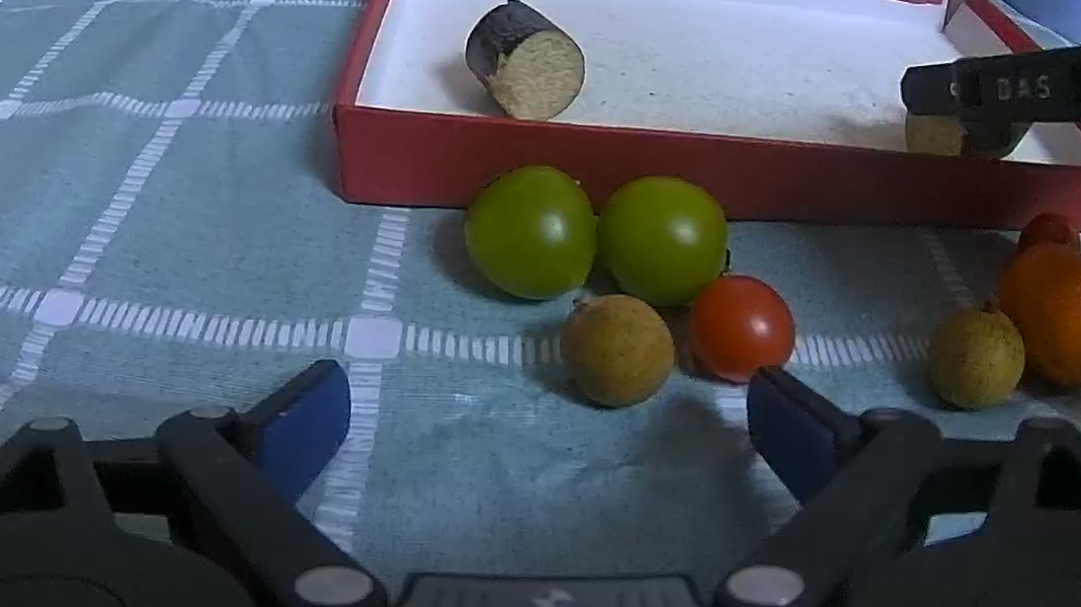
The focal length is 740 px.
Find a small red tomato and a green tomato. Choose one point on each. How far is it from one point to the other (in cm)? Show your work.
Small red tomato: pixel (744, 328), depth ≈ 16.7 cm
Green tomato: pixel (530, 225), depth ≈ 17.8 cm
Difference in the image plane ≈ 5.6 cm
Depth difference = 17.8 - 16.7 = 1.1 cm
Distance = √(difference in the image plane² + depth difference²) = √(5.6² + 1.1²) = 5.7 cm
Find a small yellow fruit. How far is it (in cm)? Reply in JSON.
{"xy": [974, 349], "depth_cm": 16.3}
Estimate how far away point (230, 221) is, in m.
0.202
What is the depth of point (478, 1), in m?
0.341
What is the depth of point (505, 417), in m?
0.160
